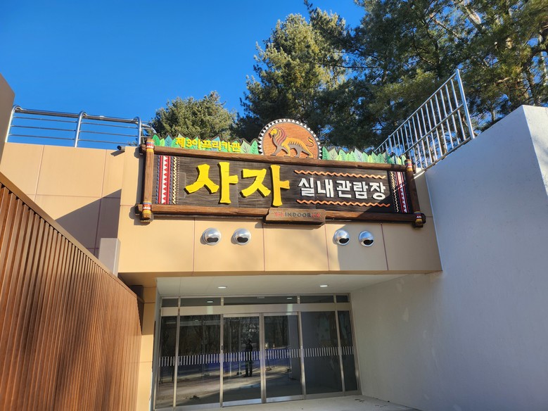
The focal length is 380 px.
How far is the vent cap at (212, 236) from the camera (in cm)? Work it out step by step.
Edge pixels: (201, 236), (221, 236)
Real size ≈ 31.3 cm
Size in pixels = 221 − 201 = 20 px
Distance = focal length × real size ÷ size in pixels = 380 × 31.3 ÷ 20 = 594.7 cm
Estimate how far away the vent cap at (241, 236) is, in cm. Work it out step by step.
Edge pixels: (232, 236), (250, 236)
Real size ≈ 30.7 cm
Size in pixels = 250 − 232 = 18 px
Distance = focal length × real size ÷ size in pixels = 380 × 30.7 ÷ 18 = 648.1 cm
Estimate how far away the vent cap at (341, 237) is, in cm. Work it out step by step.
Edge pixels: (341, 228), (341, 245)
Real size ≈ 29.7 cm
Size in pixels = 245 − 228 = 17 px
Distance = focal length × real size ÷ size in pixels = 380 × 29.7 ÷ 17 = 663.9 cm
